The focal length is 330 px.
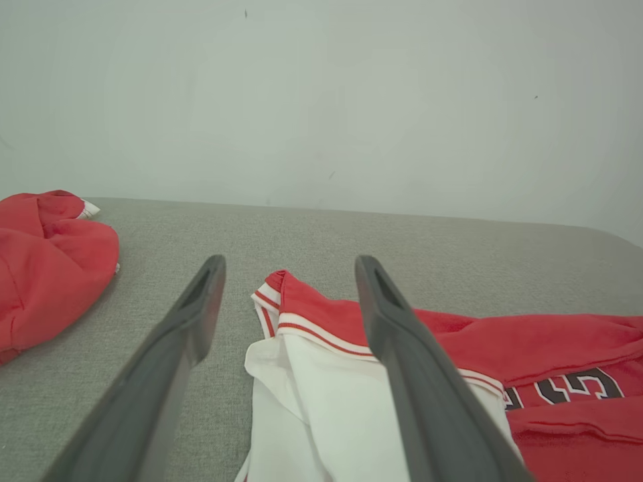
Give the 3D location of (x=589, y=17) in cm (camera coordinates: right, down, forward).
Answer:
(48.1, -40.2, 60.1)

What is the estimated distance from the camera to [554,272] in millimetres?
410

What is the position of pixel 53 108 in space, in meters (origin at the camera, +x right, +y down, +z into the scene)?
(-0.436, -0.216, 0.472)

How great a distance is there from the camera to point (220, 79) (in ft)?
1.68

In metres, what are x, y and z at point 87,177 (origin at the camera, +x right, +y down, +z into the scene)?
(-0.421, -0.114, 0.539)

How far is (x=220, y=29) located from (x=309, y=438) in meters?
0.55

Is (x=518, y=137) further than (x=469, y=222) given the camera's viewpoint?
Yes

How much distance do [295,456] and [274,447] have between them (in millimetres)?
12

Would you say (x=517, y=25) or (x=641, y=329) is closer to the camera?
(x=641, y=329)

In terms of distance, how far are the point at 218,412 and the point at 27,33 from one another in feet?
1.97

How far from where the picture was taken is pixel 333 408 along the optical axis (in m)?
0.19

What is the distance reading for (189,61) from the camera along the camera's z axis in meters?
0.49

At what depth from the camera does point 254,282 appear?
294mm

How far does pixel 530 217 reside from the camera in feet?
2.64

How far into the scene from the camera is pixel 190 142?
0.55 metres

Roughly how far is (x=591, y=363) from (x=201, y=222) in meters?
0.39

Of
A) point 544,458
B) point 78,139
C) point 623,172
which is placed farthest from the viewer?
point 623,172

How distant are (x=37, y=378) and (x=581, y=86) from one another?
92.4cm

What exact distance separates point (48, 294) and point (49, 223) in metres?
0.14

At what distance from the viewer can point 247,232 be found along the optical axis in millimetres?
370

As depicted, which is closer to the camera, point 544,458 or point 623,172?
point 544,458

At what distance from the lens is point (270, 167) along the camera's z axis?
0.61 metres

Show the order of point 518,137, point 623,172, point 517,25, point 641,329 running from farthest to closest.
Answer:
1. point 623,172
2. point 518,137
3. point 517,25
4. point 641,329
